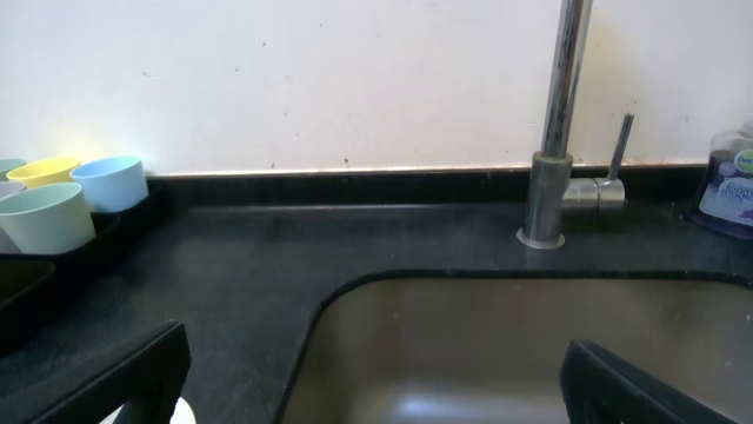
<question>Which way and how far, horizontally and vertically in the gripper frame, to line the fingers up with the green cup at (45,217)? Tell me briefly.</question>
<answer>Move 32.7 cm to the left and 10.2 cm down.</answer>
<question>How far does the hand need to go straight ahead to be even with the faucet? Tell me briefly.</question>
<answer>27.5 cm forward.</answer>
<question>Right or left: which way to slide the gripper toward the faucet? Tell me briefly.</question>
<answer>Right.</answer>
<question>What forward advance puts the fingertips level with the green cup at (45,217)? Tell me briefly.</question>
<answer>Roughly 25.3 cm ahead of the tips.</answer>
